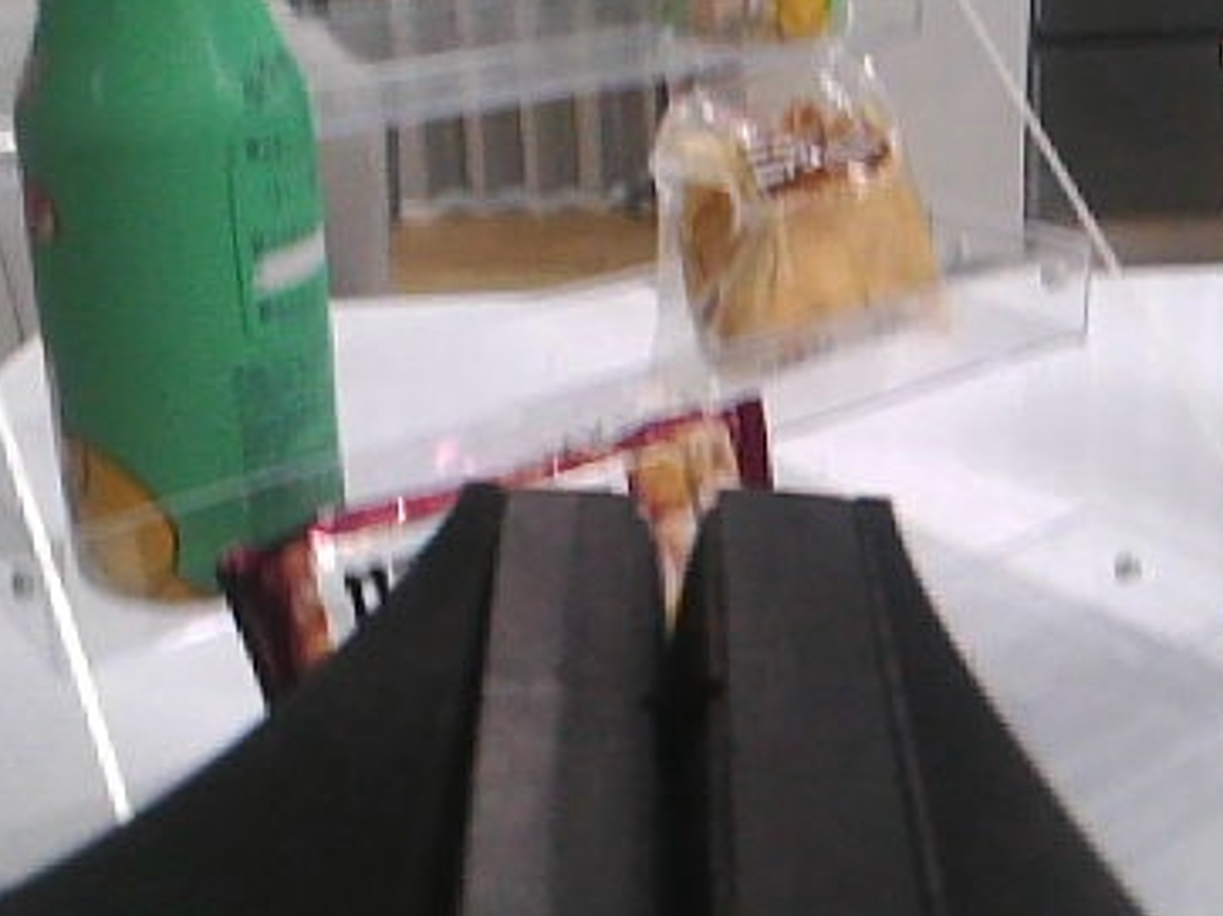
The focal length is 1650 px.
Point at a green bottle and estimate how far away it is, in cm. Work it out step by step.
Location: (160, 106)
Endpoints: (17, 144), (309, 112)
Apparent size = √((309 − 17)² + (144 − 112)²) = 294 px
Physical size ≈ 6.3 cm
Distance from the camera = focal length × physical size / apparent size = 1650 × 6.3 / 294 = 35.4 cm
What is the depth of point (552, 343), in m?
0.869
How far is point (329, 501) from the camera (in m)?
0.390
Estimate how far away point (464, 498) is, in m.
0.111
